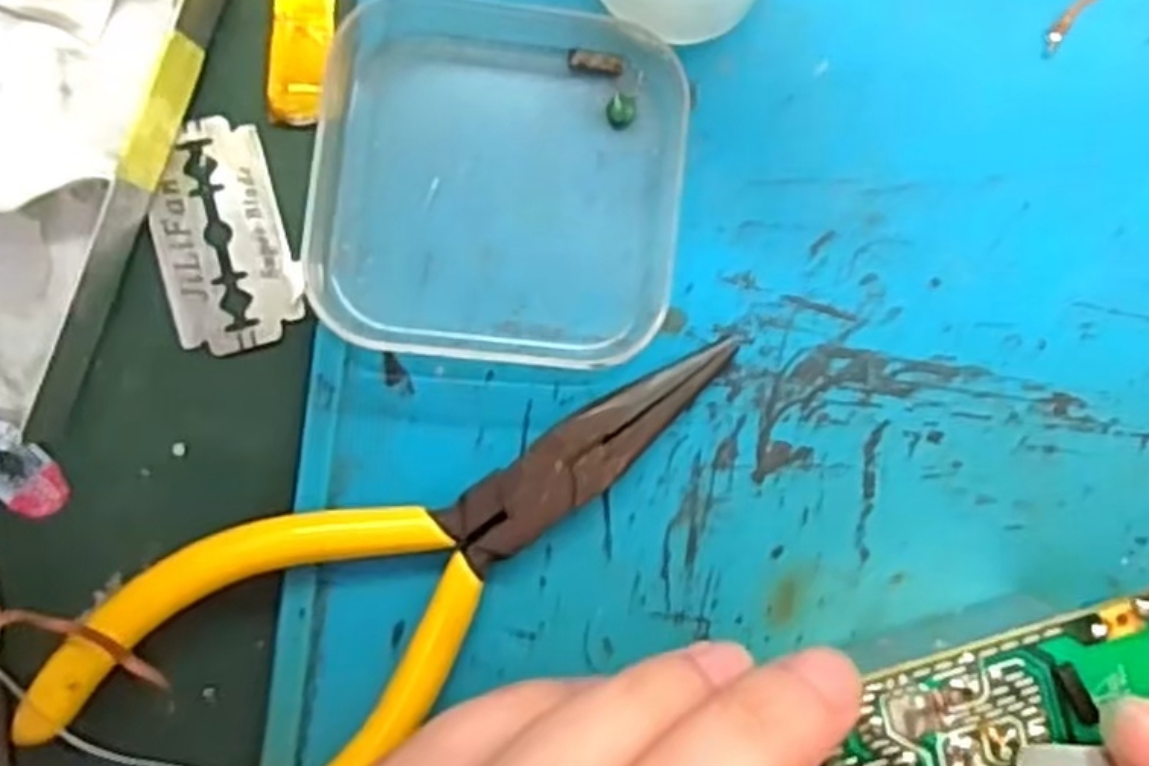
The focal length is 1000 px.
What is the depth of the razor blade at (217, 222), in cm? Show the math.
Endpoints: (191, 121), (256, 350)
Real size ≈ 4.3 cm
Size in the image = √((256 - 191)² + (350 - 121)²) = 238 px
Distance = focal length × real size / size in the image = 1000 × 4.3 / 238 = 18.1 cm
